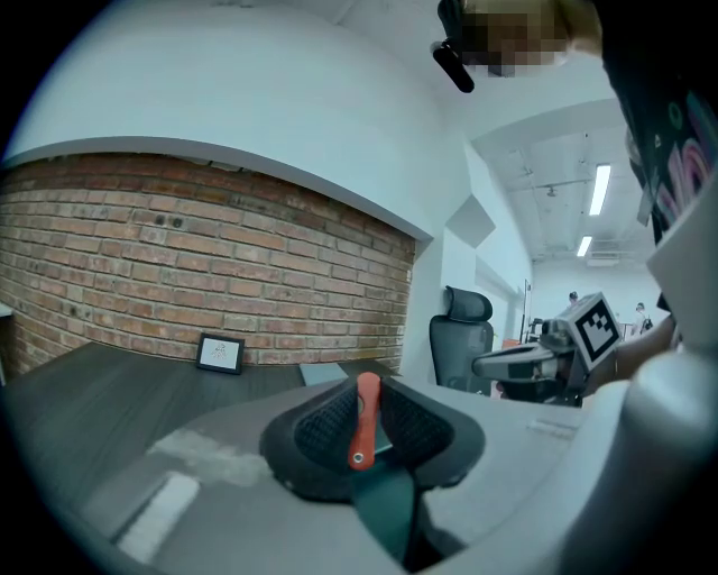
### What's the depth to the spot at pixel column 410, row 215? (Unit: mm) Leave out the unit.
731

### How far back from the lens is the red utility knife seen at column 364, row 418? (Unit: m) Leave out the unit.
0.096

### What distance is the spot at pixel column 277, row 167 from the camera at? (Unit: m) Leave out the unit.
0.441

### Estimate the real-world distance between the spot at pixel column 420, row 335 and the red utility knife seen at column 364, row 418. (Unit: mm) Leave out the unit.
793

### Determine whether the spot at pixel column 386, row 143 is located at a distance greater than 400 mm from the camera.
Yes

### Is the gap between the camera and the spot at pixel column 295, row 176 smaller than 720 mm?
Yes

